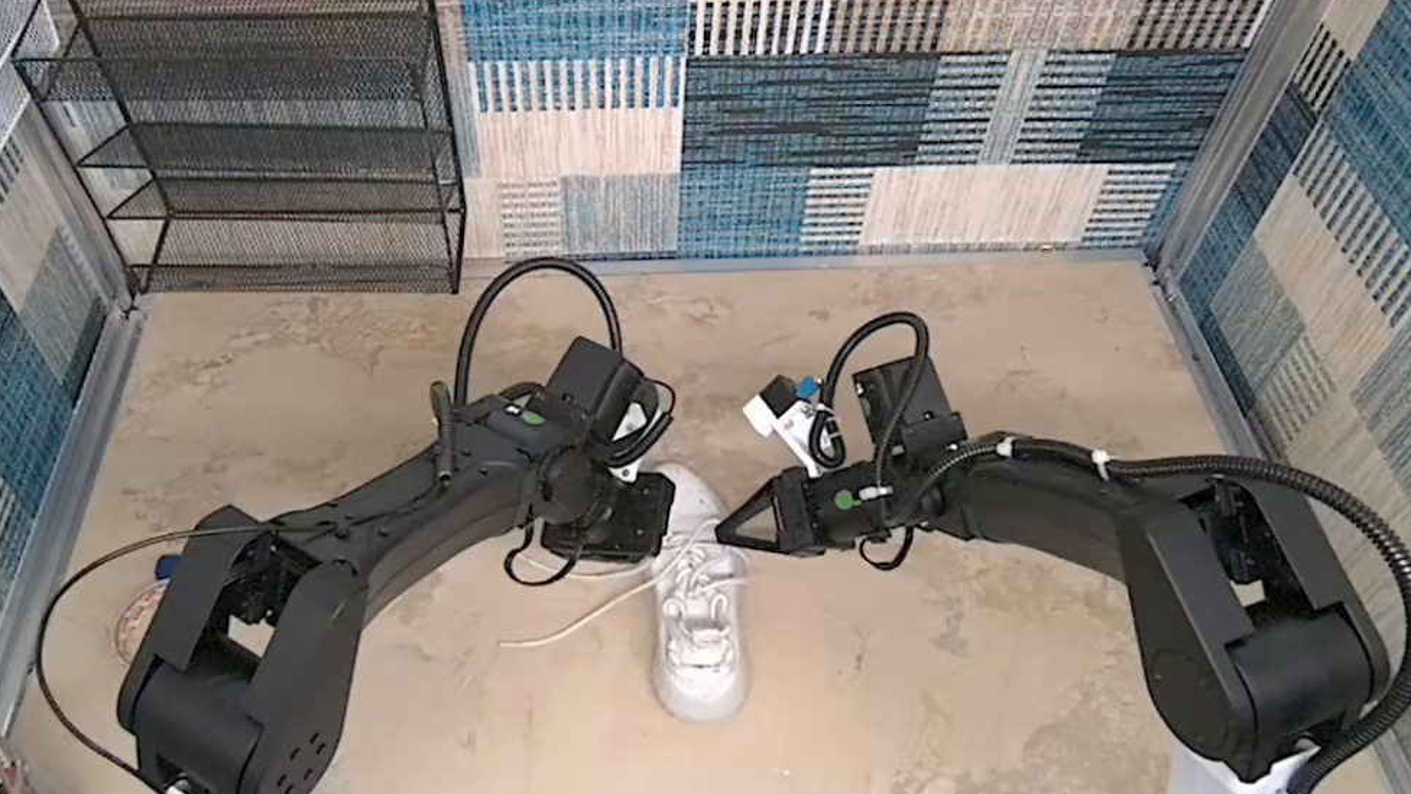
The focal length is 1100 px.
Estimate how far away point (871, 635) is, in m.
0.949
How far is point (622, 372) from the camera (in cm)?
78.4
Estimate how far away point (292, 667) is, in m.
0.501
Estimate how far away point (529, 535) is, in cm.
78.2
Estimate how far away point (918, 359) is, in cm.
82.2
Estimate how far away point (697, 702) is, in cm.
88.1
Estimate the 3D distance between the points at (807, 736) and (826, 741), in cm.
1.7
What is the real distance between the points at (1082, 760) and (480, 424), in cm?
57.3
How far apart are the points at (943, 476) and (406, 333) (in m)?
0.632
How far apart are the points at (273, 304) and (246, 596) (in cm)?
69.1
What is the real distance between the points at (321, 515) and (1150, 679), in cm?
43.5
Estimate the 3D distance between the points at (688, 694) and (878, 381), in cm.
29.0
